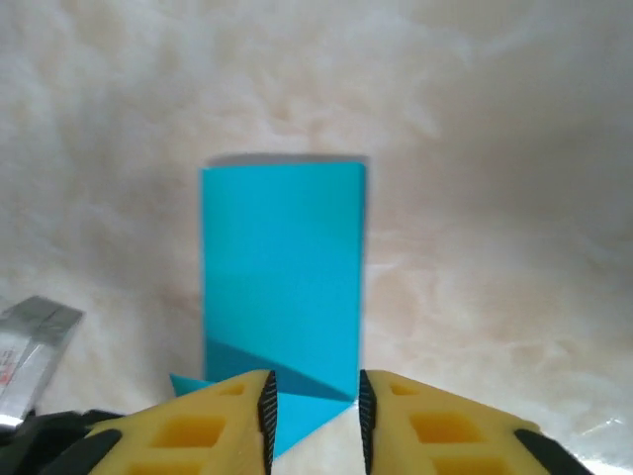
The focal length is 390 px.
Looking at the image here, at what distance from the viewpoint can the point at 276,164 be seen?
182 mm

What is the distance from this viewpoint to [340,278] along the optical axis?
16.5 centimetres

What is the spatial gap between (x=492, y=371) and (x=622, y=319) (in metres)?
0.041

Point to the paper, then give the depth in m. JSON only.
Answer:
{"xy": [283, 267], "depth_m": 0.185}

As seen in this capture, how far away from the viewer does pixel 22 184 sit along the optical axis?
39.3 cm

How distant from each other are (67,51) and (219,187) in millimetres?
215

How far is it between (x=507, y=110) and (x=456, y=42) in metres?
0.030

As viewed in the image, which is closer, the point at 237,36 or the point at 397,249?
the point at 397,249

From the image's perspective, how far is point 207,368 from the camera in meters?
0.226

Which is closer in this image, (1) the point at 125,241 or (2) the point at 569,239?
(2) the point at 569,239

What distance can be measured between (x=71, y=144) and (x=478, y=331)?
0.333 metres

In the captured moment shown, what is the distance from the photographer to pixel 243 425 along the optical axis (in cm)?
6.6

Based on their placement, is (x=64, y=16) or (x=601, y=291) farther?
(x=64, y=16)

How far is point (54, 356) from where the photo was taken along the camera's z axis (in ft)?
0.528

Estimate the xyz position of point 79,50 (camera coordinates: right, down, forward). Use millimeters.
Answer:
(-181, -145, 293)

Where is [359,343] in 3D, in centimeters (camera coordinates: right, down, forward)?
(1.8, 4.3, 16.2)

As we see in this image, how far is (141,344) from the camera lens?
0.271m

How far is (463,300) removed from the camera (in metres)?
0.135
